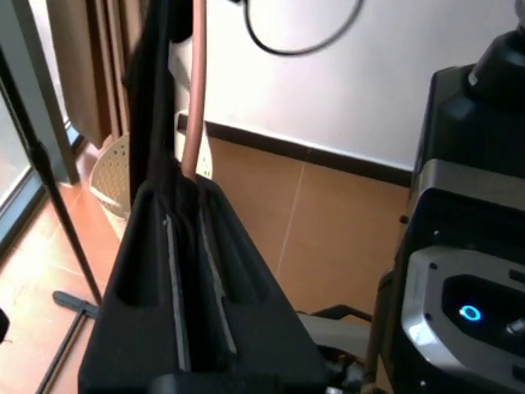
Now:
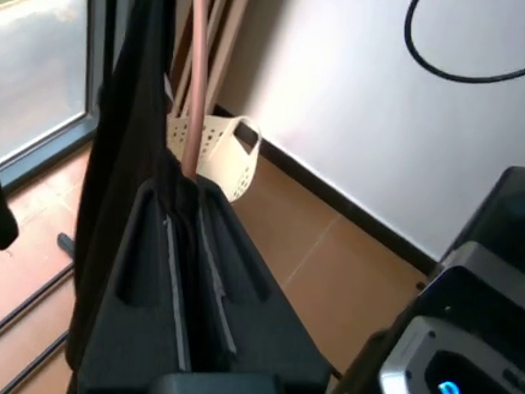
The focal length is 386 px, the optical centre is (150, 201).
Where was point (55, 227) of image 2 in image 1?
[47, 288]
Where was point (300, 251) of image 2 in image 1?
[284, 212]
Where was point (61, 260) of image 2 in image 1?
[66, 316]
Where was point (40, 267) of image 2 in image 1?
[48, 333]
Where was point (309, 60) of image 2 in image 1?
[218, 36]
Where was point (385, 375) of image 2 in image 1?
[407, 324]
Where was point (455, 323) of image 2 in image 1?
[449, 244]
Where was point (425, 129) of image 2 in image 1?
[347, 57]
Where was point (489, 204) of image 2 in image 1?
[432, 116]
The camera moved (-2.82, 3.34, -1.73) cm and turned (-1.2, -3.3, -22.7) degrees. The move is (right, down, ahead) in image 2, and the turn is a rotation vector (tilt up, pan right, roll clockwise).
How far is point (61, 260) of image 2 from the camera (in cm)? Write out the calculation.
Same point in image 1: (66, 316)
Lens distortion: small
Corrected for the turn = (66, 316) rotated by (1.2, 3.3, 22.7) degrees = (53, 270)
Parallax in y = 270 - 260 = 10 px
Pixels from centre = 270 - 201 = 69 px
Depth = (focal length * move down - pixels from centre * move ahead) / parallax = (386 * 3.34 - 69 * (-1.73)) / 10 = (1289.24 - (-119.37)) / 10 = 1408.61 / 10 = 140.9 cm
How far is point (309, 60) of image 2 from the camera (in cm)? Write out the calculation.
Same point in image 1: (218, 36)
Lens distortion: small
Corrected for the turn = (218, 36) rotated by (1.2, 3.3, 22.7) degrees = (303, 68)
Parallax in y = 68 - 60 = 8 px, too small to triangulate
Estimated depth: about 132.6 cm
